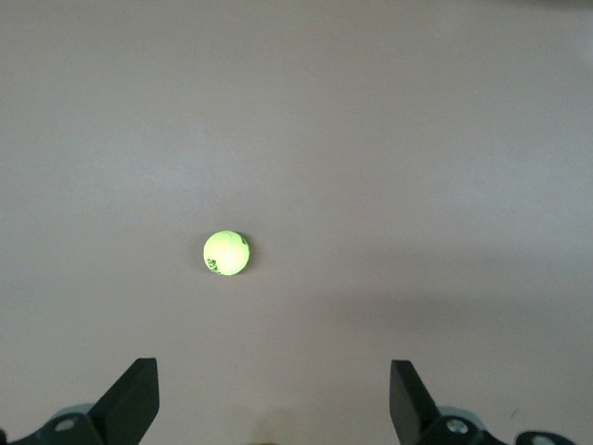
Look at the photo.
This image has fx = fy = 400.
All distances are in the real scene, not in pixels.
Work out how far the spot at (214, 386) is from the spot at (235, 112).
Roughly 447 mm.
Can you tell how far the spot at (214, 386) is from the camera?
Roughly 646 mm.
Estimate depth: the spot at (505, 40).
Roughly 617 mm.
